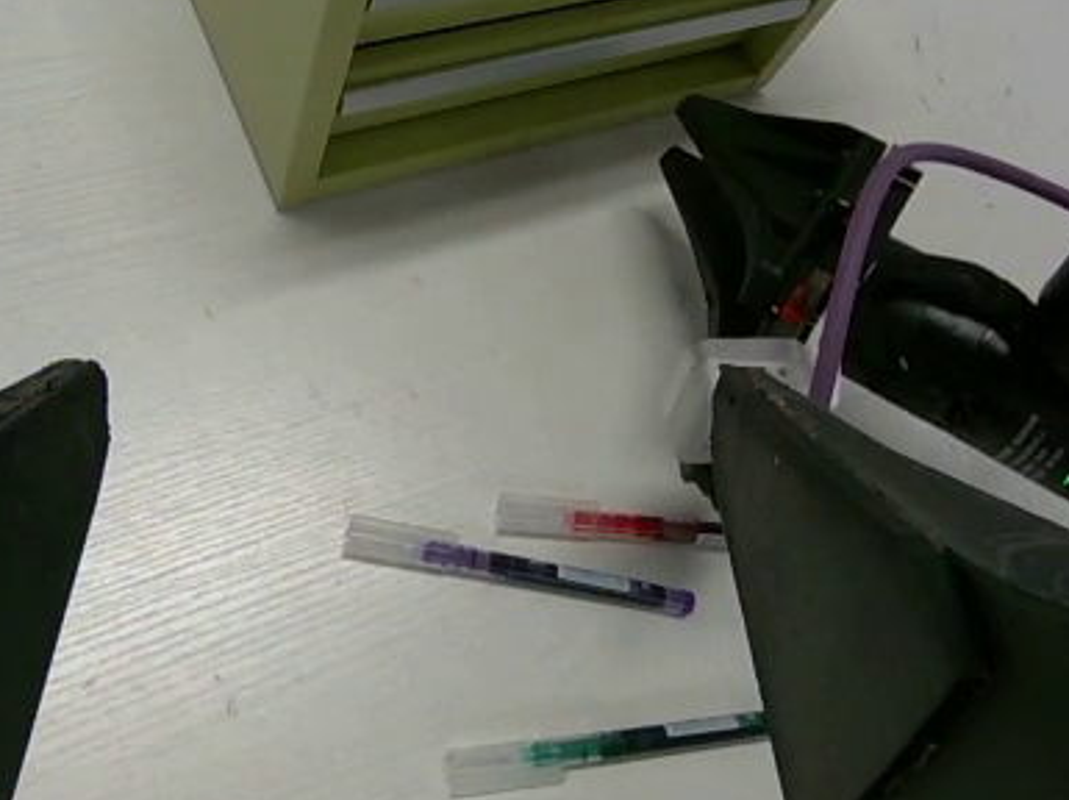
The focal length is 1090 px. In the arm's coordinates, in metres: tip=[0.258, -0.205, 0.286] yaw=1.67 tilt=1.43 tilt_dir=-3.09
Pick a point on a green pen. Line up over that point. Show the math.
Green pen: at (498, 768)
Going straight down, the gripper lands at: (209, 708)
Gap right in the picture ≈ 0.104 m
Gap up in the picture ≈ -0.016 m
Picture right, in the arm's axes = (cos(yaw), sin(yaw)) = (cos(1.67), sin(1.67)) = (-0.099, 0.995)
Picture up, in the arm's axes = (-sin(yaw), cos(yaw)) = (-0.995, -0.099)
Move = gap right × picture right + gap up × picture up = 0.104 × (-0.099, 0.995) + (-0.016) × (-0.995, -0.099) = (0.006, 0.105) m
Target = tip + move = (0.258, -0.205) + (0.006, 0.105) = (0.264, -0.100) m
Length of the move = √(0.006² + 0.105²) = 0.105 m
Lined up before the move (within 0.02 m)? 0.105 ≥ 0.02, so no
